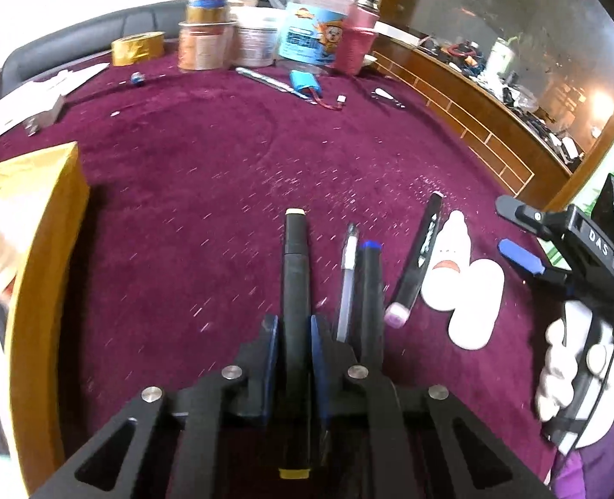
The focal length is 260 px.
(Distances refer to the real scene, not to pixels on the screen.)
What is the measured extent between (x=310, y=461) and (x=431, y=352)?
0.325 feet

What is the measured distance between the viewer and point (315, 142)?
24.0 centimetres

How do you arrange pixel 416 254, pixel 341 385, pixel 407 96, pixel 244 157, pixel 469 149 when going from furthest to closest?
pixel 407 96 > pixel 469 149 > pixel 244 157 > pixel 416 254 > pixel 341 385

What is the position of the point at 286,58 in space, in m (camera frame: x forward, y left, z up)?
(0.349, 0.030, 0.310)

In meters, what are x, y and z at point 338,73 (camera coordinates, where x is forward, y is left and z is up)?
(0.392, -0.060, 0.312)

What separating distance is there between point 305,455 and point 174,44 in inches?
26.32

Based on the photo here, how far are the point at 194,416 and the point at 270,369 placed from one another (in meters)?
0.03

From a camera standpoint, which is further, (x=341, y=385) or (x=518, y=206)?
(x=518, y=206)

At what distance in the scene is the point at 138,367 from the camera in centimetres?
9.6

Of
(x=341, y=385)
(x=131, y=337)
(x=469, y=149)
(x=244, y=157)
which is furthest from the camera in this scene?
(x=469, y=149)

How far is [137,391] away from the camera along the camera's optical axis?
89mm

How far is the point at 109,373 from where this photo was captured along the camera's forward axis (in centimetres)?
8.8

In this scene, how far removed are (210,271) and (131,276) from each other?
46 mm

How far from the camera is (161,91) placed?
25.0 cm

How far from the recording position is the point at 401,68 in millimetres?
927

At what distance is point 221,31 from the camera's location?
260mm

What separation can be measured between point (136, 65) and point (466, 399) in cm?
59.8

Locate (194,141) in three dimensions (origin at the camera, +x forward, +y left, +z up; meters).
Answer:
(0.200, 0.096, 0.093)

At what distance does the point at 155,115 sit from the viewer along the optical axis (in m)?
0.21

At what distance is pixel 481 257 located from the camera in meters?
0.21

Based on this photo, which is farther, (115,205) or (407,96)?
(407,96)

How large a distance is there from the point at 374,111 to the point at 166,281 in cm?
34.5

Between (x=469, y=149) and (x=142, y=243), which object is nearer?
(x=142, y=243)
